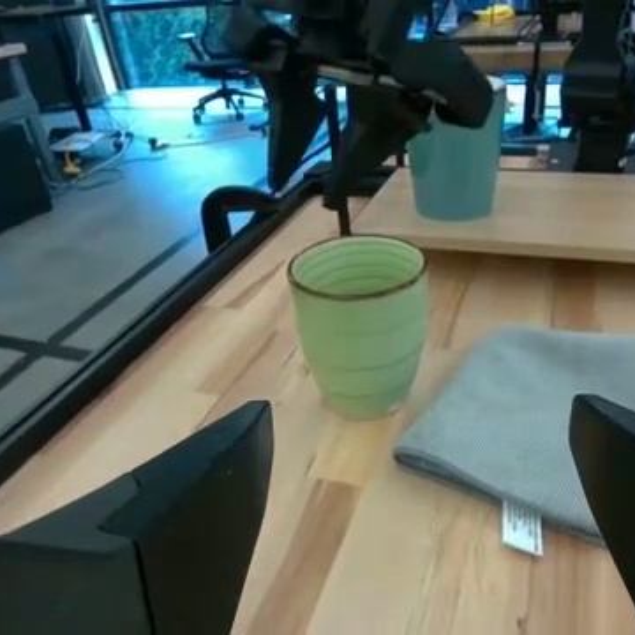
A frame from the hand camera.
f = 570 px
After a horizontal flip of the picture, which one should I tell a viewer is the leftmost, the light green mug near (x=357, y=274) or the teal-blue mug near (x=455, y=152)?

the teal-blue mug

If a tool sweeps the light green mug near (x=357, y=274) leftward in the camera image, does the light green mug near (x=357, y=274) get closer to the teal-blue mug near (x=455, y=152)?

no

